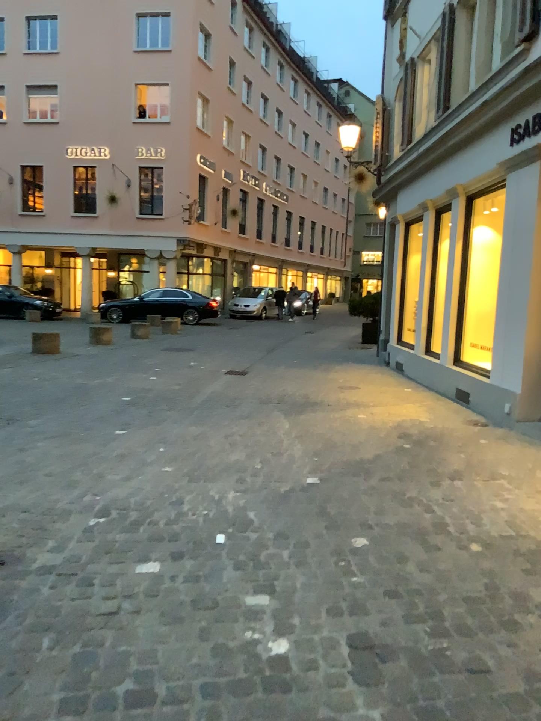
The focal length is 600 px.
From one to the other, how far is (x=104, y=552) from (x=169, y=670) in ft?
3.28

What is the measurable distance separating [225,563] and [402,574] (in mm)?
824

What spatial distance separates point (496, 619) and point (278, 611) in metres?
0.86

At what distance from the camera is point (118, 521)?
3.29 metres

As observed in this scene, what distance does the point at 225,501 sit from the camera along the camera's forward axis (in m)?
3.66

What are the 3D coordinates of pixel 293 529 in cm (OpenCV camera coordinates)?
(13, 96, 324)

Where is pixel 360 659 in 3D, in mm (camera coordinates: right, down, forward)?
(322, 1081, 2100)

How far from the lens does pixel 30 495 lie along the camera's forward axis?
365 cm

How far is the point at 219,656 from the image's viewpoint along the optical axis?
6.90 ft

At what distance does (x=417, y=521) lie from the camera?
3.38 m

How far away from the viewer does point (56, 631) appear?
7.28ft

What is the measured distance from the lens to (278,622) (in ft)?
7.60

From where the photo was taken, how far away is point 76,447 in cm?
471

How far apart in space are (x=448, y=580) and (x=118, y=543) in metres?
1.60

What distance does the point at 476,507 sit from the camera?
11.9 ft

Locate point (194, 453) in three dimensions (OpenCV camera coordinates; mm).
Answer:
(-589, 793, 4680)
